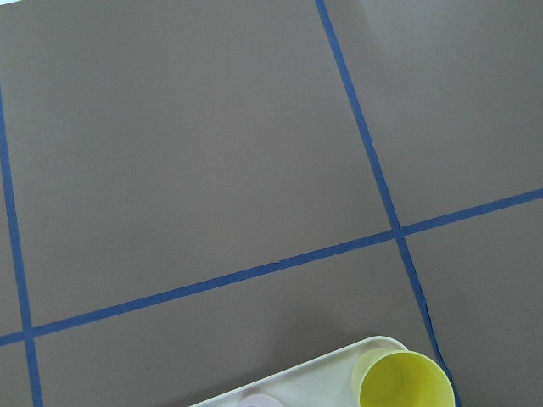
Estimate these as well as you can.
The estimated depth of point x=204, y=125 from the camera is 45.0cm.
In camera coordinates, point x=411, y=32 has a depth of 47.1cm.
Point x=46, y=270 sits 41.8cm from the camera.
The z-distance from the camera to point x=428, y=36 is 47.0cm.
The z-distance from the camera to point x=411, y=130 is 44.6cm.
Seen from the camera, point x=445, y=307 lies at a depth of 40.6cm.
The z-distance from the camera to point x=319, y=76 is 46.1cm.
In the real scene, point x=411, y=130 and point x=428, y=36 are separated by 12.2cm, point to point.
